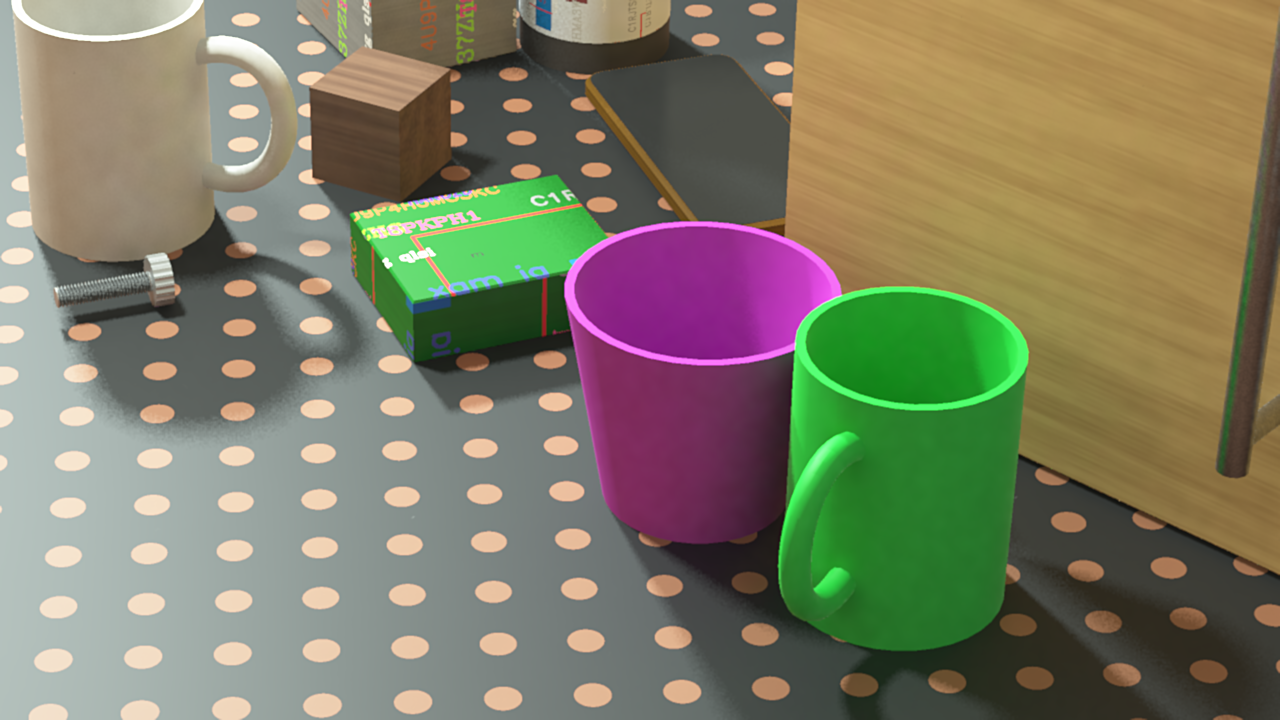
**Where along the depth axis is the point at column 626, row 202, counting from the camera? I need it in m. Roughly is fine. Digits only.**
1.3

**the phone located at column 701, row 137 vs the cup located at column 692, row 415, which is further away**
phone

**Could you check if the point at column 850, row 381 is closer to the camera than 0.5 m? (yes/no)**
no

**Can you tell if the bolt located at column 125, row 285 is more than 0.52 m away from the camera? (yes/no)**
yes

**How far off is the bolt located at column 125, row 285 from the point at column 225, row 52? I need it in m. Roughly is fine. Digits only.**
0.1

